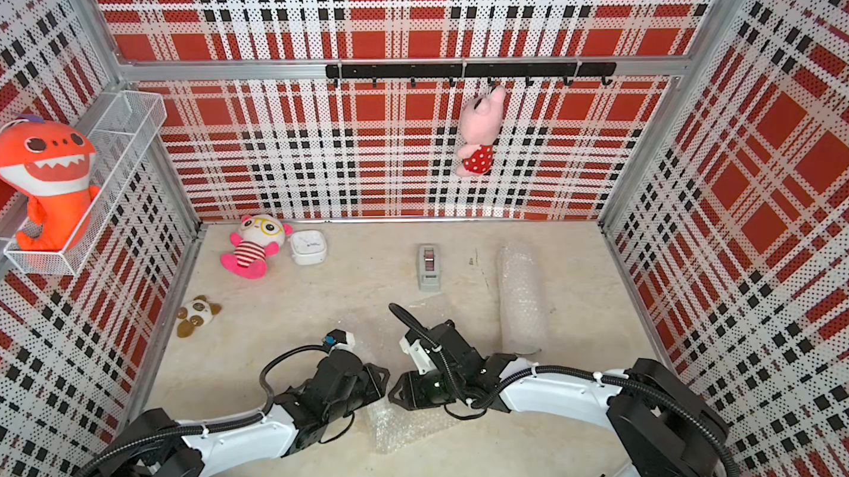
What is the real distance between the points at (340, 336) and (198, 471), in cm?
40.6
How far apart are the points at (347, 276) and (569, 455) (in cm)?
63.0
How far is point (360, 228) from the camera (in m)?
1.24
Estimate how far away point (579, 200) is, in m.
1.22
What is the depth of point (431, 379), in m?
0.76
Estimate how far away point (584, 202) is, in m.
1.22
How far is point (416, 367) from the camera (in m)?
0.80
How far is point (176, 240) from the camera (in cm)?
121.2
